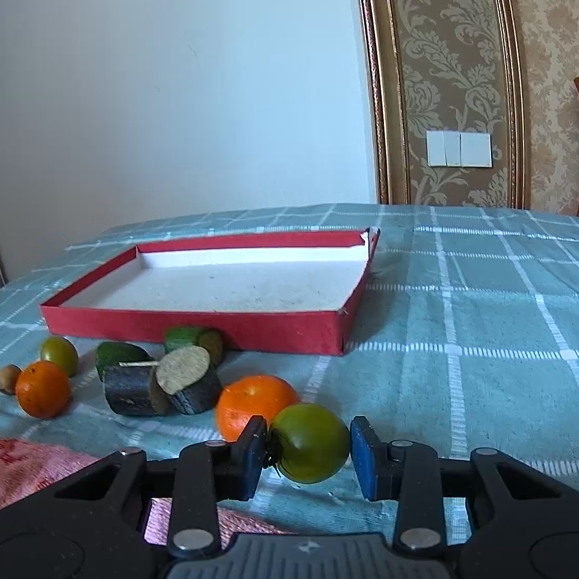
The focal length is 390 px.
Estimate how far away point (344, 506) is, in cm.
16.0
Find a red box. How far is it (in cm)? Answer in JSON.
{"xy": [275, 293], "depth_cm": 37.4}
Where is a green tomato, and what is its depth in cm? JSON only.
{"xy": [312, 437], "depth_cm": 13.2}
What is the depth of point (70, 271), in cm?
55.5
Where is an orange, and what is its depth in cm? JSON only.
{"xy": [255, 395], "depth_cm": 19.0}
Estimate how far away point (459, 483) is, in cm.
8.3
